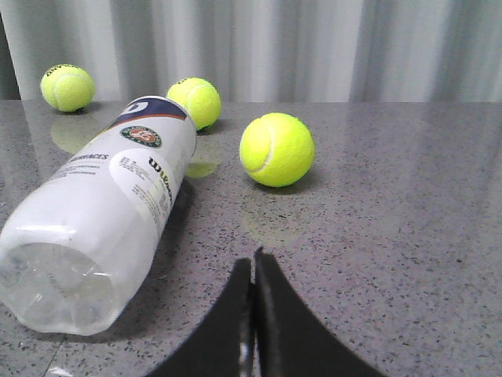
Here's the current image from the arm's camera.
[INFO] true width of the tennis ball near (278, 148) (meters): 0.065
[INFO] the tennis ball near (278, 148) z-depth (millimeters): 320
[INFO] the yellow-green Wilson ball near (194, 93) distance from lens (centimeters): 45.4
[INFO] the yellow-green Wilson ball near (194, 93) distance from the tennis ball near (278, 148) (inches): 7.0
